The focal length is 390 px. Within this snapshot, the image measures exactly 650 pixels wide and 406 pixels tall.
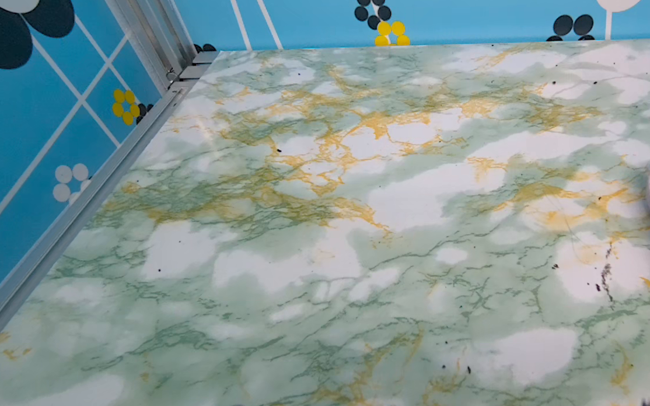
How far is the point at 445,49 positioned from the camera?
372mm

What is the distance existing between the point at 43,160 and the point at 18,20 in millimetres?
92

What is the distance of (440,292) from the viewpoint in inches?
7.87

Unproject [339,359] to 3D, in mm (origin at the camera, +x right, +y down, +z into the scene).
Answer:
(9, 70, 192)

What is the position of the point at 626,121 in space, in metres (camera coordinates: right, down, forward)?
(0.226, -0.059, 0.249)

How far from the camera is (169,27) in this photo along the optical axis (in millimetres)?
459

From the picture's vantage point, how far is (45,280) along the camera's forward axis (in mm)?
274

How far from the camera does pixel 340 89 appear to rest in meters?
0.356

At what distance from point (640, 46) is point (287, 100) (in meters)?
0.333

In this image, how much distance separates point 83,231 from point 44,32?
0.535 feet

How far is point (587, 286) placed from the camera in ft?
0.584

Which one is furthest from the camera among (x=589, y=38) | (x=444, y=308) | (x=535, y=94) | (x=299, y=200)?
(x=589, y=38)

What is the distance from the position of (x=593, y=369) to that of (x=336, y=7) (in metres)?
0.383

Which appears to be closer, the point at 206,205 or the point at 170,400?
the point at 170,400

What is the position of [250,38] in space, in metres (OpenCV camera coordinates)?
(-0.072, -0.165, 0.458)

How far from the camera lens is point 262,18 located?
44.2cm

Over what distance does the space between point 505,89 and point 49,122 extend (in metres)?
0.359

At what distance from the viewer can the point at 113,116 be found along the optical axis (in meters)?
0.418

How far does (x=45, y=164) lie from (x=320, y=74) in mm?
217

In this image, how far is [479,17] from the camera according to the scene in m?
0.382

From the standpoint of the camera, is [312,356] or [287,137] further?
[287,137]

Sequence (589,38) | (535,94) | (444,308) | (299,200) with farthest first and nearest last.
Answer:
(589,38) > (535,94) > (299,200) > (444,308)

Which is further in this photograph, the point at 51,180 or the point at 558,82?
the point at 51,180
